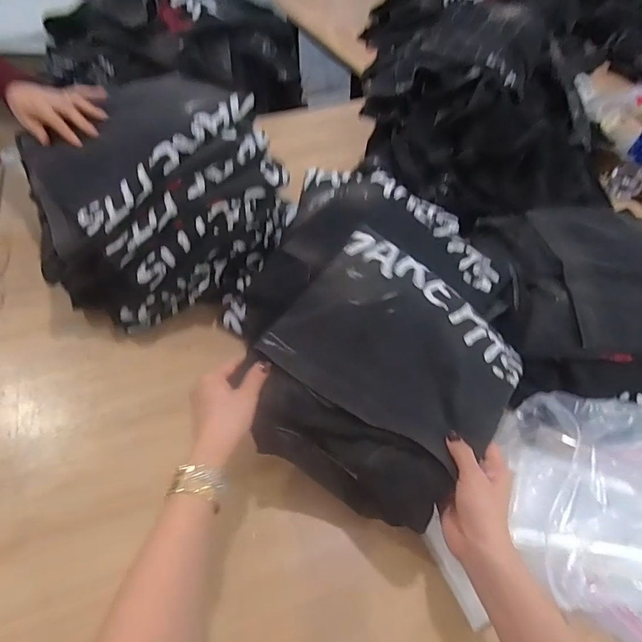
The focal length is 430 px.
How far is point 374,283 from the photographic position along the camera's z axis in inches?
20.42

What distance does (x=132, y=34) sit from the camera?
901 millimetres

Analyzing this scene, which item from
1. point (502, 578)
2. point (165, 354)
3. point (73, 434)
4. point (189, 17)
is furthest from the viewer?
point (189, 17)

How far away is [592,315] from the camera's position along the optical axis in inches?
21.29

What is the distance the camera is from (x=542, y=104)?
0.742m

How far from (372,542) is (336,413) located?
6.17 inches

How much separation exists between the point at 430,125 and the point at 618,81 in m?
0.858

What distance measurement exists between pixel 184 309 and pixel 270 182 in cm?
24.4

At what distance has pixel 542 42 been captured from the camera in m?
0.719

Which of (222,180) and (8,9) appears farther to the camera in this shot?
(8,9)

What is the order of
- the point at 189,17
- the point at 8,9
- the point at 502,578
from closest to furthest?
the point at 502,578, the point at 189,17, the point at 8,9

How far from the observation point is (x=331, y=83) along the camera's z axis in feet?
8.418

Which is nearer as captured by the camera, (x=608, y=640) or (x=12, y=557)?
(x=608, y=640)

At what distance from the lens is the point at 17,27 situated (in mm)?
1919

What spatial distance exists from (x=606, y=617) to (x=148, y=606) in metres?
0.451

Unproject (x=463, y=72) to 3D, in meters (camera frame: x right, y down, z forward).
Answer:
(0.244, -0.426, 0.728)

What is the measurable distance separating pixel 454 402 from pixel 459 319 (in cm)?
11.2

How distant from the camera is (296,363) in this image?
1.585ft

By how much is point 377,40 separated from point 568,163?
2.950 feet

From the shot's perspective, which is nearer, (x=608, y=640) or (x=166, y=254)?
(x=608, y=640)

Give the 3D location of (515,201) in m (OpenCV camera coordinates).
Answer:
(0.346, -0.211, 0.754)

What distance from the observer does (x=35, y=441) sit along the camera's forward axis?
56.0 cm

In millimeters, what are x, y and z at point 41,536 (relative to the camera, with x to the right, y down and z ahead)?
(-318, 246, 487)
